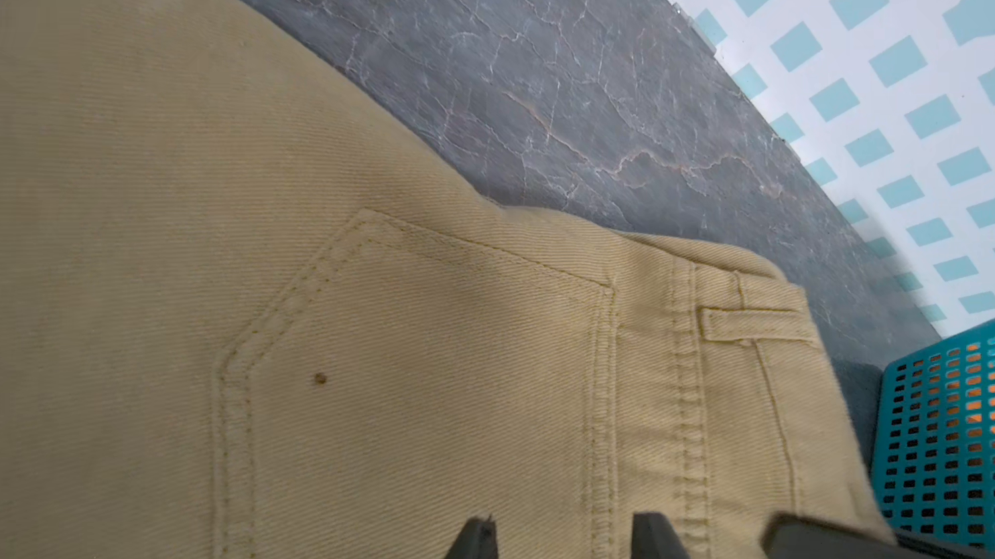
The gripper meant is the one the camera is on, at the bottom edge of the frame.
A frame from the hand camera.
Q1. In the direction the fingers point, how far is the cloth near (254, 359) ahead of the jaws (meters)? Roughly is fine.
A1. 0.05

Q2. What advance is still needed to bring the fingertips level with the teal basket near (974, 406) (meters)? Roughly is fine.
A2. 0.18

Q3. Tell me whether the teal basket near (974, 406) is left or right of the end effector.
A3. right

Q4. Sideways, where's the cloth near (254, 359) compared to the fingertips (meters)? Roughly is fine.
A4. left: 0.09

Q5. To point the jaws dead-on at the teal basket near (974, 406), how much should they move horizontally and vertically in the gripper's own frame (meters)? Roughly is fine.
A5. right: 0.29 and down: 0.12

